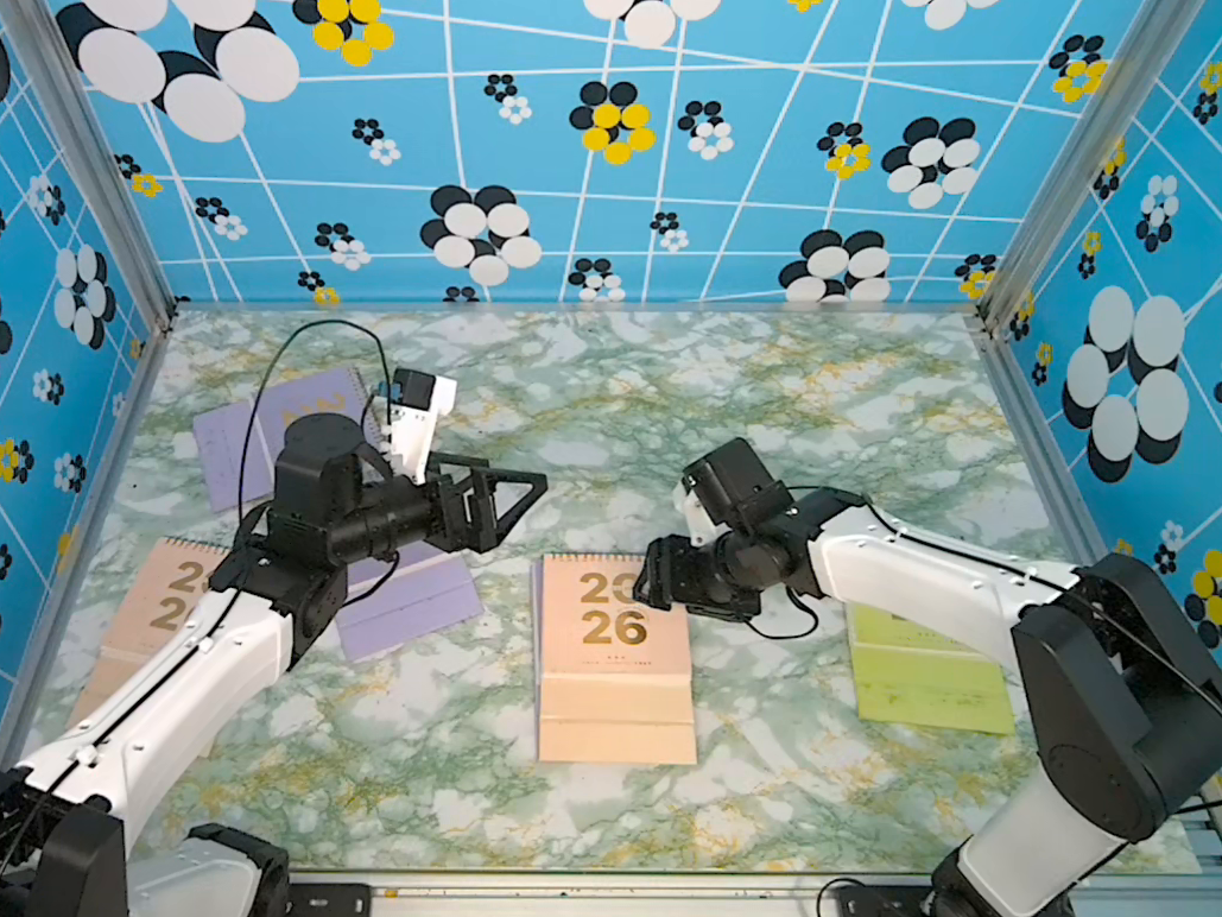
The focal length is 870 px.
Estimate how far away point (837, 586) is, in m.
0.640
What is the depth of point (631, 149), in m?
1.087
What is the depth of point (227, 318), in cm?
122.3
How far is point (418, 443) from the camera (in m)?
0.713
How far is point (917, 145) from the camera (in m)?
1.073
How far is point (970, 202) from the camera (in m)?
1.142
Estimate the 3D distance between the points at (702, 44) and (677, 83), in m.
0.056
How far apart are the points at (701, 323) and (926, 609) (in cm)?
68.5
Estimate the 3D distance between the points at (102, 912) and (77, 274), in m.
0.828
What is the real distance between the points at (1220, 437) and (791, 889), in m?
0.613
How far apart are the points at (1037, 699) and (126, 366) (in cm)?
111.4
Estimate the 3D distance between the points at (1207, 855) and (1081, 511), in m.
0.387
